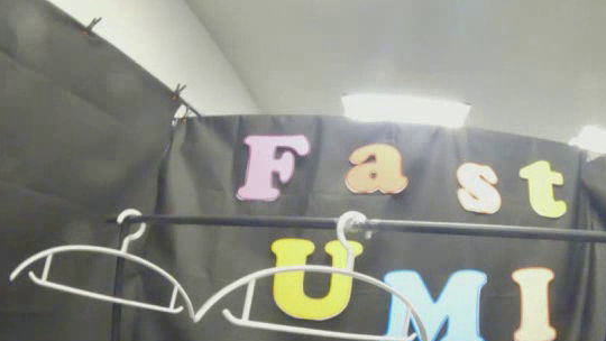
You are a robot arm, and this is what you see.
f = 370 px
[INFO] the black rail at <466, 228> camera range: 49 cm
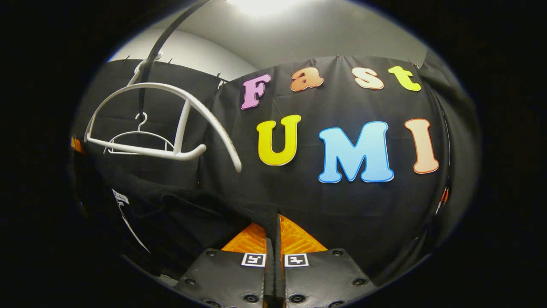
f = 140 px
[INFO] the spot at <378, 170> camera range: 44 cm
